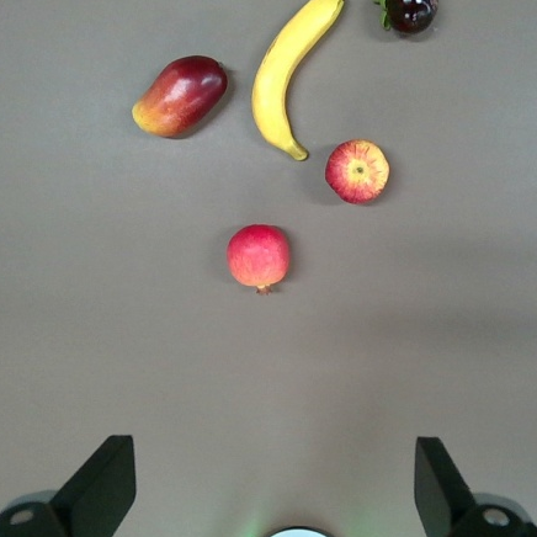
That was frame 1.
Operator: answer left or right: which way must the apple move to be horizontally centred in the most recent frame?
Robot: left
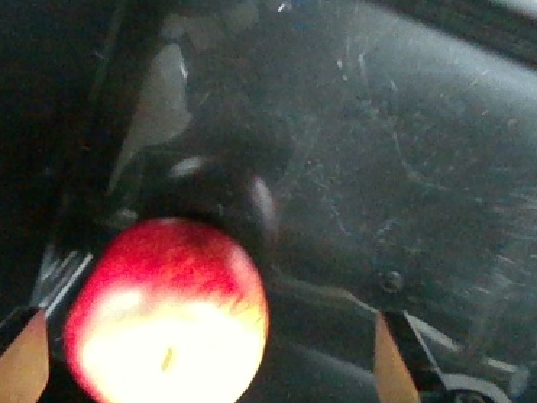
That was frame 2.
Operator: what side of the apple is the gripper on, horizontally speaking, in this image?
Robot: right
